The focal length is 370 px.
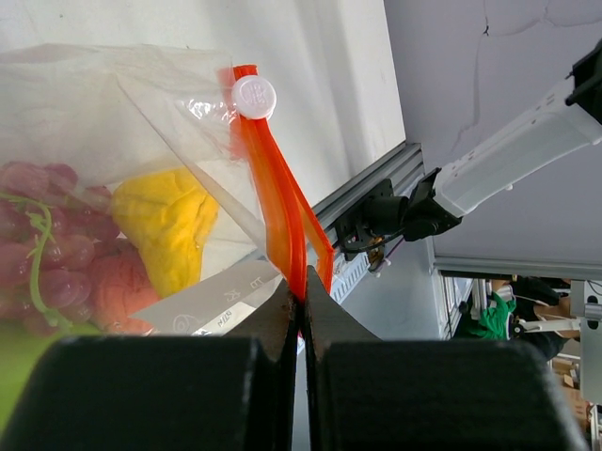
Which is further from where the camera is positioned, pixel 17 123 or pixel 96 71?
pixel 96 71

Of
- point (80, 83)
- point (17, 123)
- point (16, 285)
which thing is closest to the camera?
point (16, 285)

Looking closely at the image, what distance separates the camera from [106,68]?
0.29 metres

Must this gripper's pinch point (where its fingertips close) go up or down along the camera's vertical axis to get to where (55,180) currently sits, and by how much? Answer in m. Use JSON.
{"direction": "up", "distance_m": 0.050}

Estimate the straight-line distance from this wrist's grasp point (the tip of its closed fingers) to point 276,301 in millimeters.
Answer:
46

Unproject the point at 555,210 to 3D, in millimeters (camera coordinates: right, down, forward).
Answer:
(501, -35, 726)

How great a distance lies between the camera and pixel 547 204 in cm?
72.9

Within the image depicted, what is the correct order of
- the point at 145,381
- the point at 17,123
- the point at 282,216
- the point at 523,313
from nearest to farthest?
the point at 145,381, the point at 282,216, the point at 17,123, the point at 523,313

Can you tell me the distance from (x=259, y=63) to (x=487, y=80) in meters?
0.50

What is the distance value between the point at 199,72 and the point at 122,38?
8.0 centimetres

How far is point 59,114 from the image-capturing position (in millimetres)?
266

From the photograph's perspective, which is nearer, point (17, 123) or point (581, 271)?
point (17, 123)

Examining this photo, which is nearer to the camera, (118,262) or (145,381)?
(145,381)

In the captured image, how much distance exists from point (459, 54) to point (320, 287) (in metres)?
0.74

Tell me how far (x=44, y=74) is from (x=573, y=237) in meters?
0.87

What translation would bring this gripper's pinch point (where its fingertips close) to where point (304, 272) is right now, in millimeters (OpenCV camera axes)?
(2, -3, -26)

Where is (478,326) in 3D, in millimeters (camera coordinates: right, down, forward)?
(661, 373, 1387)

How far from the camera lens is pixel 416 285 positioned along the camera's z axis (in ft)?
2.67

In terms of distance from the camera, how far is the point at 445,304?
1.01m

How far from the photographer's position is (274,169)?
140 millimetres

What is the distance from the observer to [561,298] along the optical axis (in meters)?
1.42

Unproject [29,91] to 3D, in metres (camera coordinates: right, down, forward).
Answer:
(-0.190, -0.095, 0.252)

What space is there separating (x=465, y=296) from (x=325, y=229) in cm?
87.5

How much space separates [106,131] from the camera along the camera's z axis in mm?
286

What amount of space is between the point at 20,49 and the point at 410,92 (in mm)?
700

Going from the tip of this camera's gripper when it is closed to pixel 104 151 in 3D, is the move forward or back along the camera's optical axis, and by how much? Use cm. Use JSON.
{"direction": "forward", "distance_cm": 13.2}

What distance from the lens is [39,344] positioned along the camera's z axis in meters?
0.23
